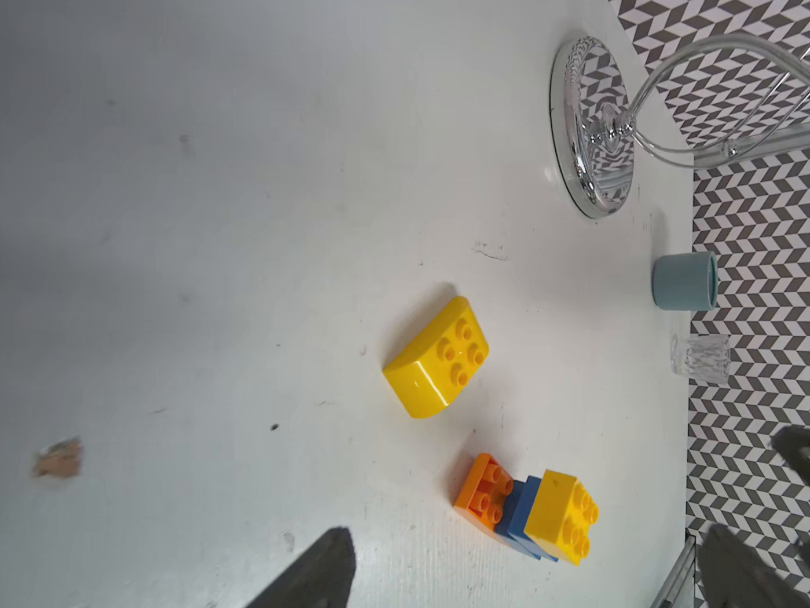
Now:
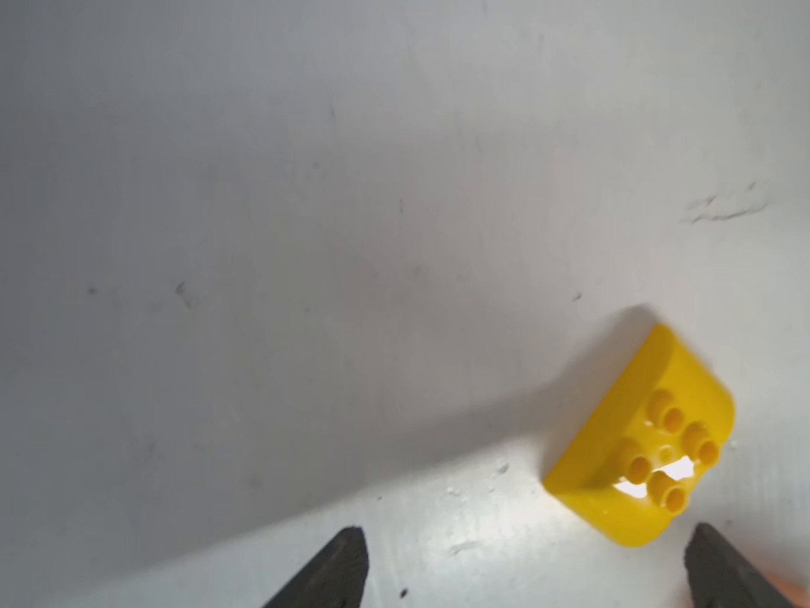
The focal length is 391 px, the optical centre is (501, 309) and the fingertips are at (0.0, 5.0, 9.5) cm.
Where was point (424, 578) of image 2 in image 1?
[294, 419]
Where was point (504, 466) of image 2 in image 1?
[363, 350]
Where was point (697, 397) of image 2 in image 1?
[476, 331]
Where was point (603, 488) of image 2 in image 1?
[426, 363]
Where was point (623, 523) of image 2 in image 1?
[425, 394]
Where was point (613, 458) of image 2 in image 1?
[436, 346]
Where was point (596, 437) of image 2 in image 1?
[424, 340]
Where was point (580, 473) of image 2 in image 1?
[414, 355]
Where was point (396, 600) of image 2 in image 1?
[270, 431]
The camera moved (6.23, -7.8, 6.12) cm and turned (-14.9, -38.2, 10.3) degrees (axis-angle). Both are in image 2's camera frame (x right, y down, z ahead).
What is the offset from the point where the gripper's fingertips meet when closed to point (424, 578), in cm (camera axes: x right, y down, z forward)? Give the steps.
In image 1: (294, 419)
Lens distortion: small
Corrected for the turn = (294, 419) rotated by (14.9, 38.2, -10.3) degrees = (585, 315)
Shift in y = 315 - 578 = -263 px
Pixels from centre = 315 - 309 = 6 px
Depth = (focal length * move down - pixels from centre * move ahead) / shift = (391 * (-7.8) - 6 * 6.12) / (-263) = (-3049.8 - 36.72) / (-263) = -3086.52 / (-263) = 11.7 cm
Right of the camera ≈ -2.3 cm
Down from the camera ≈ 7.5 cm
From the fingertips = (right, down, depth) - fingertips = (-2.3, 7.5, 11.7) - (0.0, 5.0, 9.5) = (-2.3, 2.5, 2.2) cm
If I closed now, would that point be between the fingertips? no
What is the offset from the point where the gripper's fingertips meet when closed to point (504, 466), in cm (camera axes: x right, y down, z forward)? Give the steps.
In image 1: (363, 350)
Lens distortion: small
Corrected for the turn = (363, 350) rotated by (14.9, 38.2, -10.3) degrees = (634, 244)
Shift in y = 244 - 466 = -222 px
Pixels from centre = 244 - 309 = -65 px
Depth = (focal length * move down - pixels from centre * move ahead) / shift = (391 * (-7.8) - (-65) * 6.12) / (-222) = (-3049.8 - (-397.8)) / (-222) = -2652 / (-222) = 11.9 cm
Right of the camera ≈ 0.1 cm
Down from the camera ≈ 4.4 cm
From the fingertips = (right, down, depth) - fingertips = (0.1, 4.4, 11.9) - (0.0, 5.0, 9.5) = (0.1, -0.6, 2.4) cm
If I closed now, would that point be between the fingertips? no
